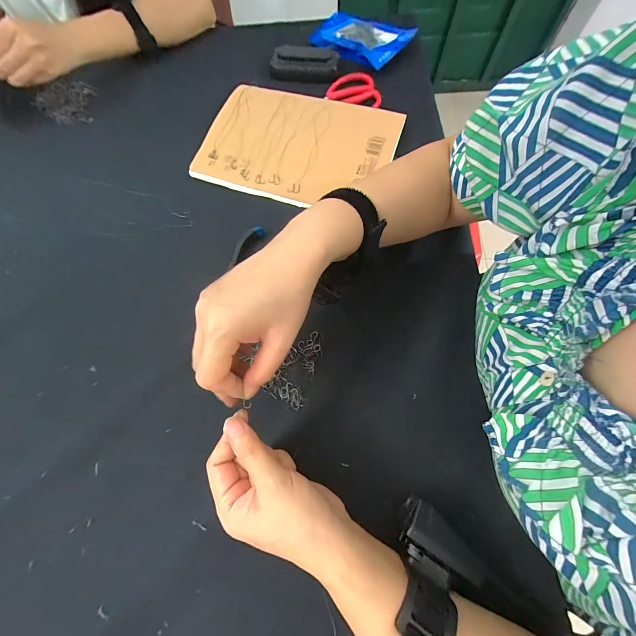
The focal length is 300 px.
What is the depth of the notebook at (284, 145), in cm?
42.5
